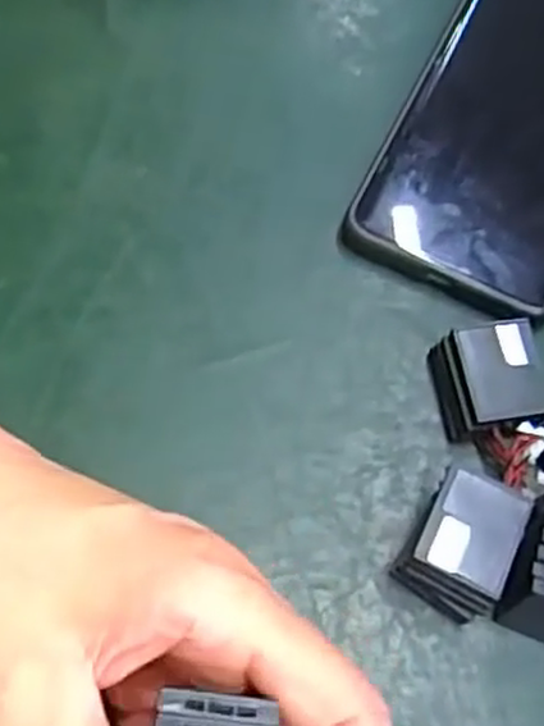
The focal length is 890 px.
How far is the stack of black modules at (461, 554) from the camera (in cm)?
25.5
